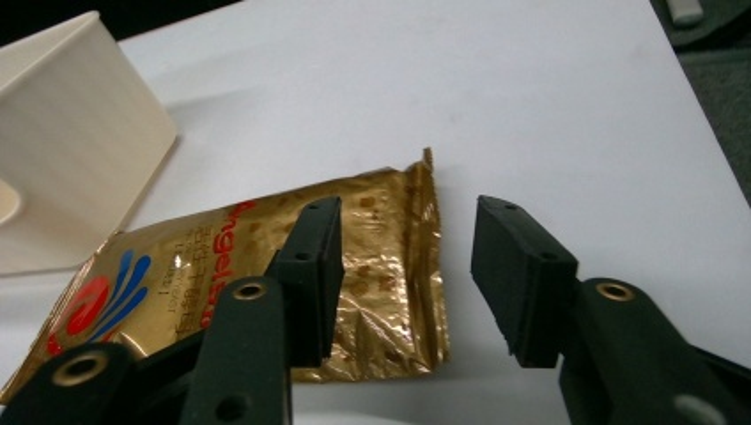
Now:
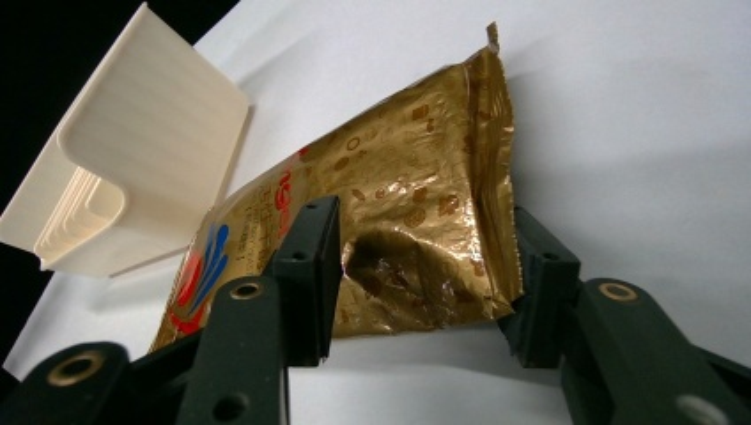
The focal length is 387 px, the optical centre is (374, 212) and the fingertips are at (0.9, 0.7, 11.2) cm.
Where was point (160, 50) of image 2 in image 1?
[98, 58]
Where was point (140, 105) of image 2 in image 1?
[64, 108]
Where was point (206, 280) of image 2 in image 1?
[117, 308]
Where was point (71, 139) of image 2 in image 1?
out of view
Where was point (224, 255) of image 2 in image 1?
[143, 287]
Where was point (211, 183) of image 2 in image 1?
[119, 204]
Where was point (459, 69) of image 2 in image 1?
[401, 176]
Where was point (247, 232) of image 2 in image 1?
[174, 269]
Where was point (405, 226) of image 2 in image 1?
[350, 294]
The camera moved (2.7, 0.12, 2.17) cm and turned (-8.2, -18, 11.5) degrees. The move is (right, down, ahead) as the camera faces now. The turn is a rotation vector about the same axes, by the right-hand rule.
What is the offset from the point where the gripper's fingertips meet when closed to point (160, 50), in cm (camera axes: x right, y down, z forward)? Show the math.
In image 1: (98, 58)
Lens distortion: small
Without the rotation = (98, 58) rotated by (8.2, 18, -11.5) degrees = (216, 63)
Parallax in x = 216 − 160 = 56 px
Pixels from centre = 216 − 374 = -158 px
Depth = (focal length × move right − pixels from centre × move ahead) / parallax = (387 × 2.7 − (-158) × 2.17) / 56 = (1044.9 − (-342.86)) / 56 = 1387.76 / 56 = 24.8 cm
Right of the camera ≈ -13.9 cm
Down from the camera ≈ -10.5 cm
Offset = (right, down, depth) − fingertips = (-13.9, -10.5, 24.8) − (0.9, 0.7, 11.2) = (-14.8, -11.2, 13.6) cm
Between the fingers? no
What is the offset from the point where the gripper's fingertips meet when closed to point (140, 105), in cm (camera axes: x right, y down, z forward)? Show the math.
In image 1: (64, 108)
Lens distortion: small
Without the rotation = (64, 108) rotated by (8.2, 18, -11.5) degrees = (204, 115)
Parallax in x = 204 − 140 = 64 px
Pixels from centre = 204 − 374 = -170 px
Depth = (focal length × move right − pixels from centre × move ahead) / parallax = (387 × 2.7 − (-170) × 2.17) / 64 = (1044.9 − (-368.9)) / 64 = 1413.8 / 64 = 22.1 cm
Right of the camera ≈ -13.6 cm
Down from the camera ≈ -6.1 cm
Offset = (right, down, depth) − fingertips = (-13.6, -6.1, 22.1) − (0.9, 0.7, 11.2) = (-14.5, -6.8, 10.9) cm
Between the fingers? no
